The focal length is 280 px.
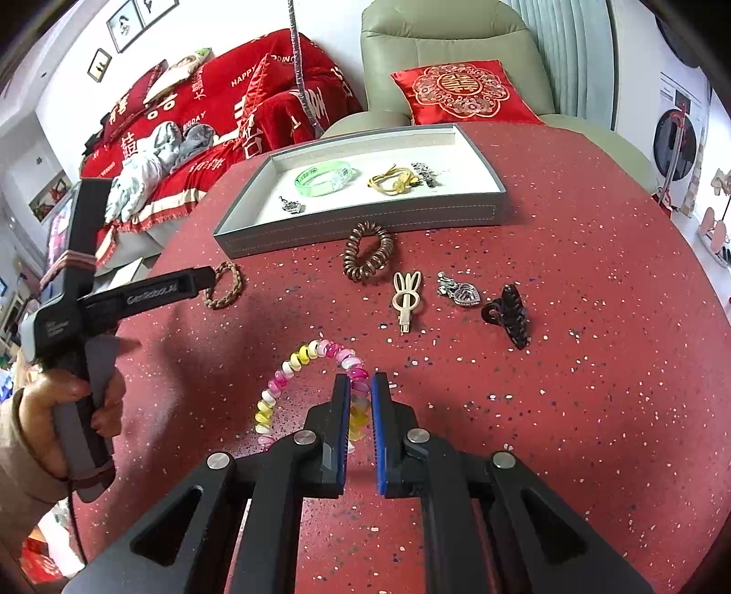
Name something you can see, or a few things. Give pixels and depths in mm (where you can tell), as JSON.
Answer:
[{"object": "cream bunny clip", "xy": [406, 297], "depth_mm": 200}, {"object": "grey tray", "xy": [426, 214], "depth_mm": 229}, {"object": "brown spiral hair tie", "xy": [368, 251]}, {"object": "red cushion", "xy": [457, 91], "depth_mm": 606}, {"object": "pink-and-yellow bead bracelet", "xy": [291, 370]}, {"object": "braided tan bracelet", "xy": [223, 286]}]

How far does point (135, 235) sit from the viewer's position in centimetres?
110.5

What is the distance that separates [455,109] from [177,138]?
148.3 cm

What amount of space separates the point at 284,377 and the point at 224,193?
42.1cm

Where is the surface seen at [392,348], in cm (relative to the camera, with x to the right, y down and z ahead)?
(2.3, 2.4, 18.3)

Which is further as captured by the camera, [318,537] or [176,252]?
[176,252]

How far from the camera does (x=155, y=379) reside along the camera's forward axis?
0.215 metres

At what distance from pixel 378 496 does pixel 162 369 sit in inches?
8.78

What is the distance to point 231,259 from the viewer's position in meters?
0.289

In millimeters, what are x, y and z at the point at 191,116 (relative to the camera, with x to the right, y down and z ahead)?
(-963, -1134, 1119)

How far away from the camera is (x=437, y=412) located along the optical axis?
0.152 m

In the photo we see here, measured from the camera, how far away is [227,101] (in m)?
1.077

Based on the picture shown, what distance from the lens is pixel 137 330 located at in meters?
0.269

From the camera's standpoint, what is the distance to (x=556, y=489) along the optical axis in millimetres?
104

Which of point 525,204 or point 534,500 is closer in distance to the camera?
point 534,500

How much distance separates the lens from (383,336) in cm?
19.0

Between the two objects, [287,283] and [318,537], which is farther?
[287,283]

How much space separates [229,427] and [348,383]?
0.121m
